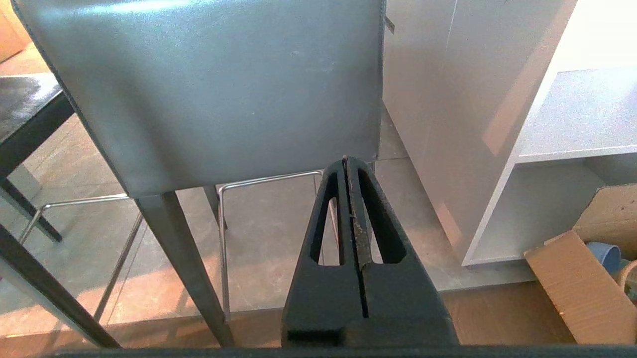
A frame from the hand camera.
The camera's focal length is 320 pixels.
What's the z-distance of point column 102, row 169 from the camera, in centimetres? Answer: The depth is 130.3 centimetres.
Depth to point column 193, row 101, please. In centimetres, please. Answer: Close to 37.3 centimetres.
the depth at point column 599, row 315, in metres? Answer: I'd say 0.595 metres.
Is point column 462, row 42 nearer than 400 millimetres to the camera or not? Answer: No.
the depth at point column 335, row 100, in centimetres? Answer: Around 40.4 centimetres.
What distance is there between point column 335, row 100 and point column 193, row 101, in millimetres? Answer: Best guess: 172 millimetres.
